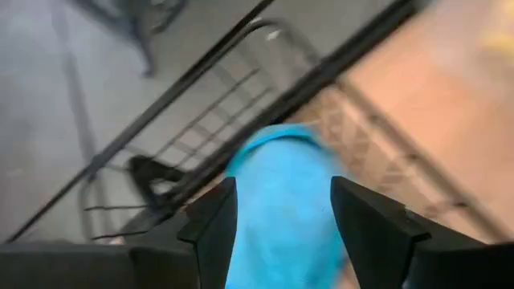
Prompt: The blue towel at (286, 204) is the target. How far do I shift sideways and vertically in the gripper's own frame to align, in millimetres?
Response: 13 to the right, 70 down

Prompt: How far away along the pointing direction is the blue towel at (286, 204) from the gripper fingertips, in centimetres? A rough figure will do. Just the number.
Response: 10

